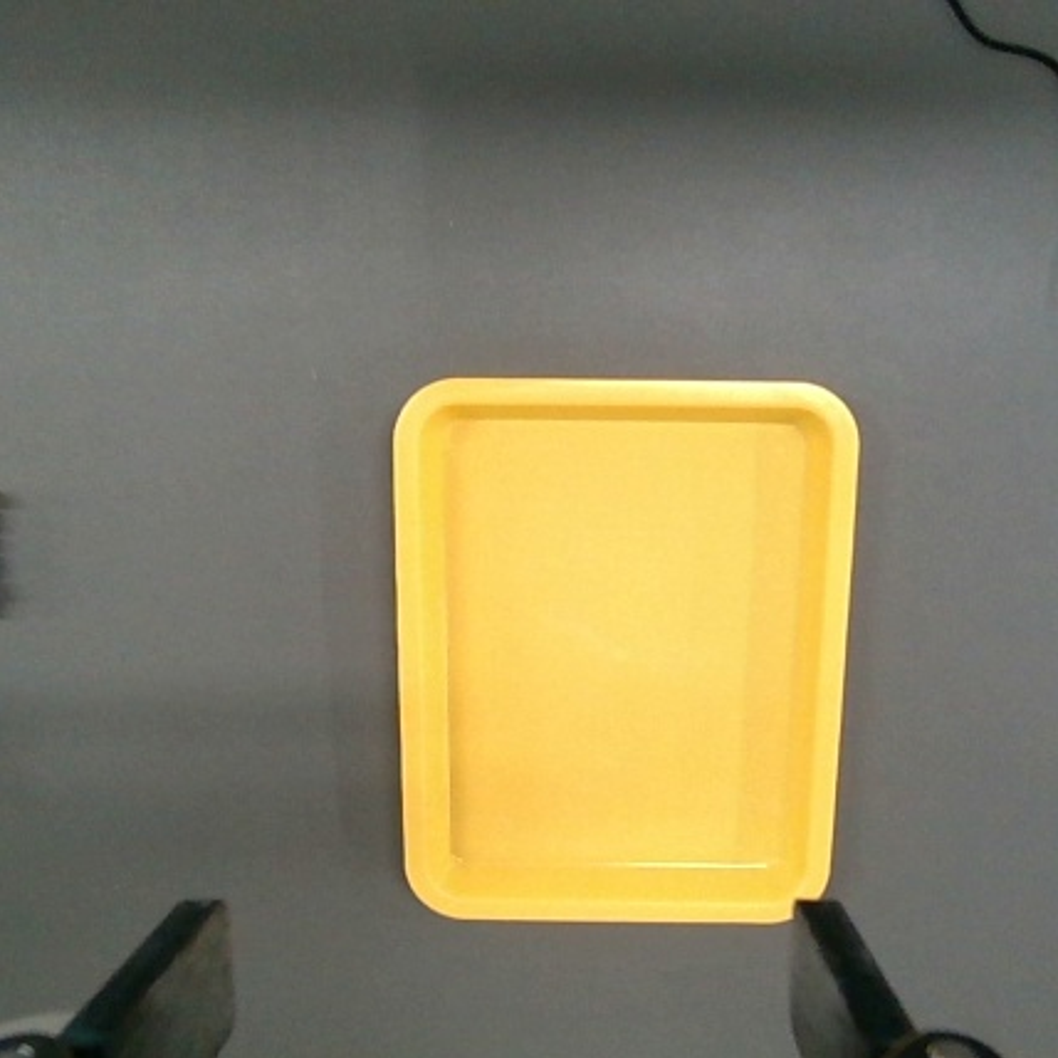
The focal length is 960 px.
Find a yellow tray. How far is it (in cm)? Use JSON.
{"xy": [624, 643], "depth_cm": 59.5}
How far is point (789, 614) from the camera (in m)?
0.589
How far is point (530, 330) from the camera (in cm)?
56.1
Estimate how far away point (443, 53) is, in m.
0.533
